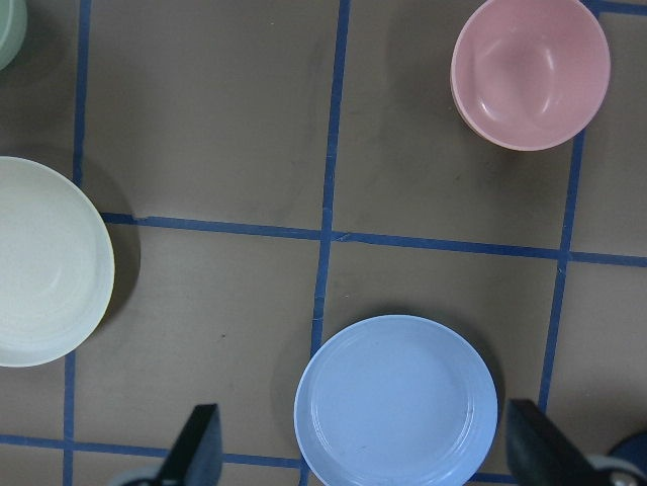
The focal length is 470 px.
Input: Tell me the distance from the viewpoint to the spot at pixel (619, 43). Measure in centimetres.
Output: roughly 44.8 centimetres
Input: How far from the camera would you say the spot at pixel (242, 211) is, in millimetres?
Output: roughly 465 millimetres
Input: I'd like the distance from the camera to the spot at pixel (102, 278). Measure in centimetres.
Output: roughly 45.5 centimetres
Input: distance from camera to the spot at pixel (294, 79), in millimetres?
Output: roughly 452 millimetres
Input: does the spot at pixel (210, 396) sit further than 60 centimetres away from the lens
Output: no
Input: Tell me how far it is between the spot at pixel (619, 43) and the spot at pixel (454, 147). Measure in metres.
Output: roughly 0.185 metres
